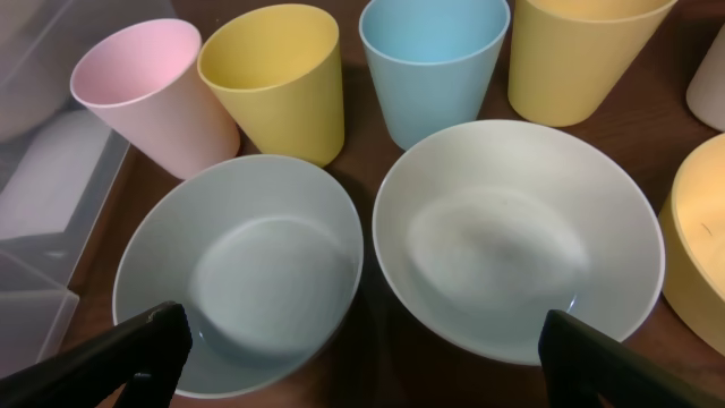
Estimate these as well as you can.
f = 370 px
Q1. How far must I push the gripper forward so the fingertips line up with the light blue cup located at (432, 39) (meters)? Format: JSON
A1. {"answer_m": 0.189}

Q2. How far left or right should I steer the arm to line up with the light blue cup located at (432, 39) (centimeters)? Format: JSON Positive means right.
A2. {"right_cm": 4.6}

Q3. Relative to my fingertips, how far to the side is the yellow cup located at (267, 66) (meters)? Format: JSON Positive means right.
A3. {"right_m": -0.061}

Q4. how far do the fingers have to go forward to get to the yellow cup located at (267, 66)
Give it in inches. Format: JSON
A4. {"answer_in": 7.3}

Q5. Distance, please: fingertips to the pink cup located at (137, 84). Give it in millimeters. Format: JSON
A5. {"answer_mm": 238}

